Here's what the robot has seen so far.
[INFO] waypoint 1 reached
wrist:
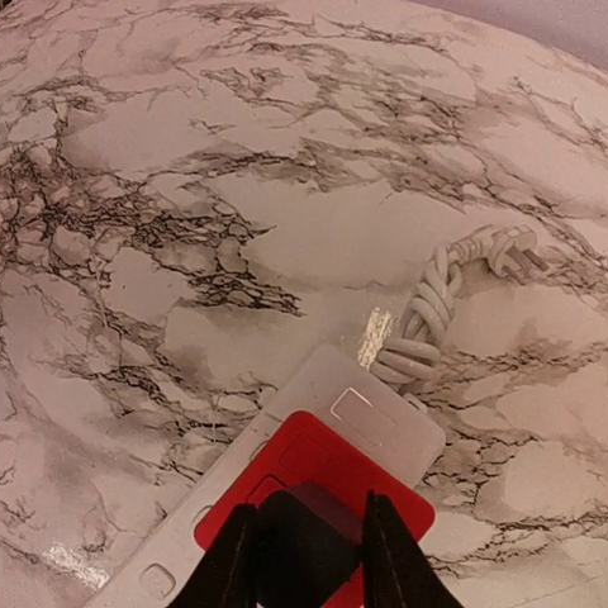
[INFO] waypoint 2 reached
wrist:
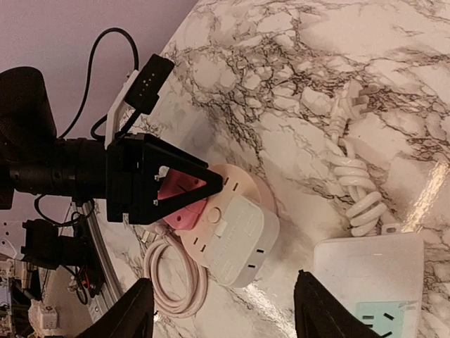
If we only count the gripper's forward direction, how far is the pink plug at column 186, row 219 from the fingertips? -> 0.117 m
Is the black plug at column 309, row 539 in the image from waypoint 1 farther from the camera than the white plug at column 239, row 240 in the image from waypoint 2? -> No
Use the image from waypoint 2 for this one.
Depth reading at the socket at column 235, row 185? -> 0.217 m
